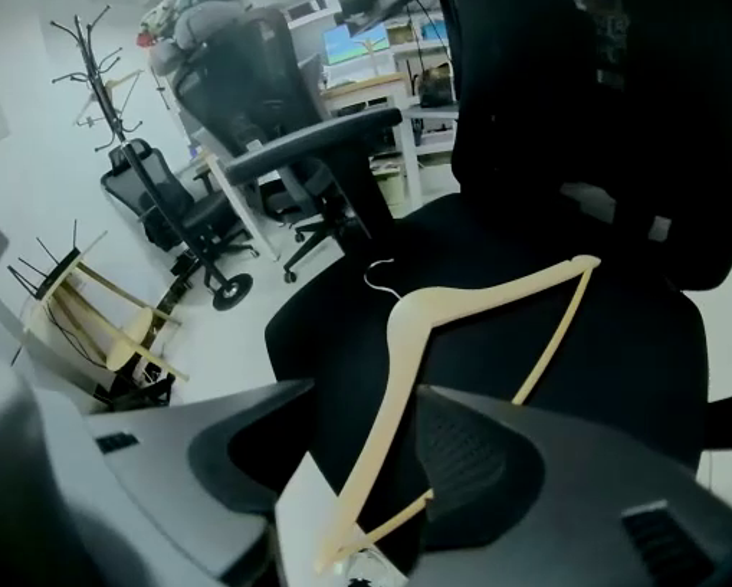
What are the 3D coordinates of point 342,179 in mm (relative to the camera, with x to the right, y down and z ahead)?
(-32, -157, 275)

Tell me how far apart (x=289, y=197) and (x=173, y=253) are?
148.0 centimetres

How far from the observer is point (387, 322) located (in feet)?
0.804

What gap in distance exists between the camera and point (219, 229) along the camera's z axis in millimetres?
1599

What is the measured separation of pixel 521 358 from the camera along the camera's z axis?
18.2cm

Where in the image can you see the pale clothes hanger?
[498,292]

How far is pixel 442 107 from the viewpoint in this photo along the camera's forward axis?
1.685 feet

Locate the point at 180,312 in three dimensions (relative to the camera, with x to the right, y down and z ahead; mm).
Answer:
(-1296, 160, 1261)

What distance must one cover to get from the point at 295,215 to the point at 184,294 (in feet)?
4.235

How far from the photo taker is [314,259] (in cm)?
121.5

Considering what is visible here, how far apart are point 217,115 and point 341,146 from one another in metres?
0.770

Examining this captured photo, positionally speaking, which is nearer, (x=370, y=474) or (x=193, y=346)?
(x=370, y=474)

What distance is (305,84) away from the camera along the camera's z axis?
48.6 centimetres

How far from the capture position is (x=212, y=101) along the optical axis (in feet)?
1.662

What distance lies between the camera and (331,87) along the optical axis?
25.51 inches

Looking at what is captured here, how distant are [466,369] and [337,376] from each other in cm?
13.0

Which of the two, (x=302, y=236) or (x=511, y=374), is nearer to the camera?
(x=511, y=374)

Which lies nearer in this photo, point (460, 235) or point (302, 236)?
point (460, 235)
